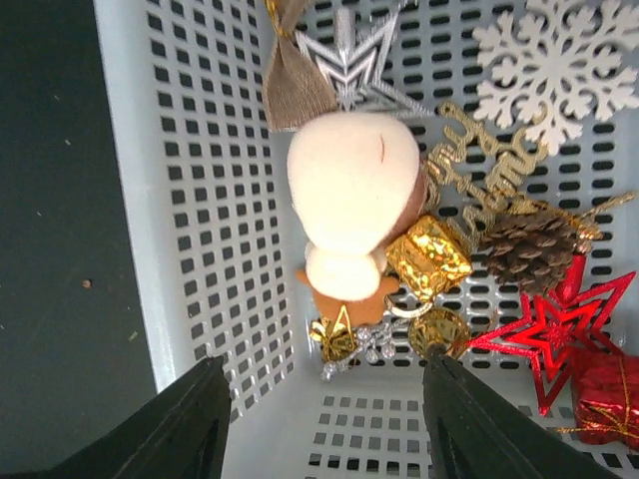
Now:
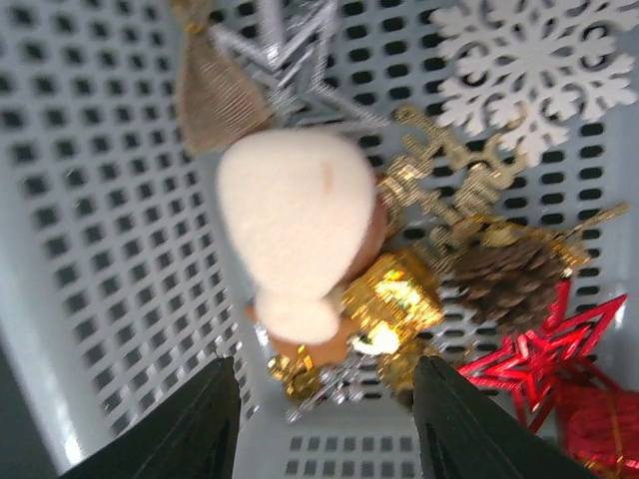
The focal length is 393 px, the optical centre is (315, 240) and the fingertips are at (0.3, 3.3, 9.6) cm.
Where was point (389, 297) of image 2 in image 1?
[427, 248]
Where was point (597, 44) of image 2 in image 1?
[607, 58]
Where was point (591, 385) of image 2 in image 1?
[604, 356]
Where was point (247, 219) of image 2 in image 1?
[310, 183]
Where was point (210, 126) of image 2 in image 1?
[288, 108]
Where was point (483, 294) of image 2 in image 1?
[507, 251]
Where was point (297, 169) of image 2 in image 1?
[358, 140]
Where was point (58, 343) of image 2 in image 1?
[167, 271]
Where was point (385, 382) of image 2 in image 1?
[415, 348]
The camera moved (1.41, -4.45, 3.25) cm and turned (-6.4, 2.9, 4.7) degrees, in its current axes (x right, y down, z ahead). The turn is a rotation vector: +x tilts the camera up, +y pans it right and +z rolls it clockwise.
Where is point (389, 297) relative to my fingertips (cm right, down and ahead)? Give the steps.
Match in image 1: (427, 248)
Lens distortion: small
With the camera's turn undone = (427, 248) rotated by (6.4, -2.9, -4.7) degrees = (405, 196)
Parallax in y = 196 - 297 = -101 px
Pixels from centre = 196 - 240 = -44 px
Depth = (focal length · move down - pixels from centre · move ahead) / parallax = (393 · (-4.45) - (-44) · 3.25) / (-101) = (-1748.85 - (-143)) / (-101) = -1605.85 / (-101) = 15.9 cm
Right of the camera = (x - centre x) · depth / focal length = (389 - 315) · 15.9 / 393 = 3.0 cm
Down from the camera = (y - centre y) · depth / focal length = (297 - 240) · 15.9 / 393 = 2.3 cm
Offset = (right, down, depth) - fingertips = (3.0, 2.3, 15.9) - (0.3, 3.3, 9.6) = (2.7, -1.0, 6.3) cm
Would closing now pinch that exact spot? no
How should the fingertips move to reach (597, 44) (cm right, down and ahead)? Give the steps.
Match in image 1: (607, 58)
Lens distortion: small
With the camera's turn undone = (607, 58) rotated by (6.4, -2.9, -4.7) degrees = (576, -14)
Parallax in y = -14 - 44 = -58 px
Pixels from centre = -14 - 240 = -254 px
Depth = (focal length · move down - pixels from centre · move ahead) / parallax = (393 · (-4.45) - (-254) · 3.25) / (-58) = (-1748.85 - (-825.5)) / (-58) = -923.35 / (-58) = 15.9 cm
Right of the camera ≈ 11.6 cm
Down from the camera ≈ -8.1 cm
Offset = (right, down, depth) - fingertips = (11.6, -8.1, 15.9) - (0.3, 3.3, 9.6) = (11.3, -11.4, 6.3) cm
Would closing now pinch that exact spot? no
